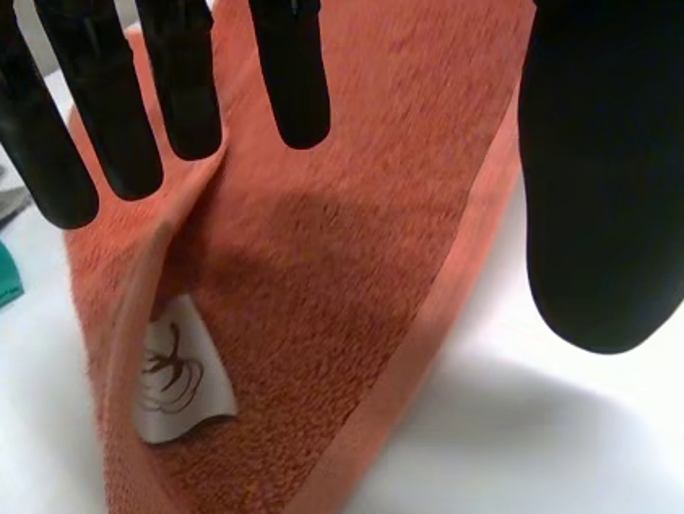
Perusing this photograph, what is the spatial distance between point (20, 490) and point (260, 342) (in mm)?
75

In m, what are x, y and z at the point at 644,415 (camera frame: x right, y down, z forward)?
(0.060, 0.032, 0.131)

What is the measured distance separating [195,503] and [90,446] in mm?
43

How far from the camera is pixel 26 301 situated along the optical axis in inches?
9.39

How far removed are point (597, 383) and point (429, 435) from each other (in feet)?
0.12

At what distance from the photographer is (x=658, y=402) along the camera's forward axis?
13.2 cm

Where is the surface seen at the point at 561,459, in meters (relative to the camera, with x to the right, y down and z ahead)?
(0.043, 0.040, 0.128)

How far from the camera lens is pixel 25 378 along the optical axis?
19.8 cm

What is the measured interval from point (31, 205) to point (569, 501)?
295 mm

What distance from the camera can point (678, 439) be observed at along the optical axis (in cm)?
12.7

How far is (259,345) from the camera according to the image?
169 millimetres

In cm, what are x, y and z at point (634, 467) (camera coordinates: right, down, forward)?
(5.6, 4.1, 12.5)

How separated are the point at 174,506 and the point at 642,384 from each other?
0.341ft

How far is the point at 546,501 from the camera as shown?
0.12 meters

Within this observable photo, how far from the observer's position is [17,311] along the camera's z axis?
0.770ft

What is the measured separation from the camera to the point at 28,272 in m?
0.26

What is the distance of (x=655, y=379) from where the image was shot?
0.14 meters
